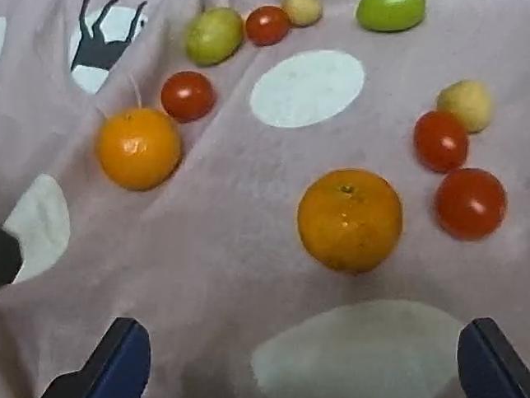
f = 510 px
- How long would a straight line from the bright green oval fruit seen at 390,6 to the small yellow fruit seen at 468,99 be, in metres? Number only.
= 0.102
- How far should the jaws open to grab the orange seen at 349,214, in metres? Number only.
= 0.040
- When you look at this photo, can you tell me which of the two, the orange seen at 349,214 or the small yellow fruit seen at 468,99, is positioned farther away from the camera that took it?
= small yellow fruit
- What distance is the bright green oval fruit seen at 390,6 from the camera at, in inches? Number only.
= 11.6
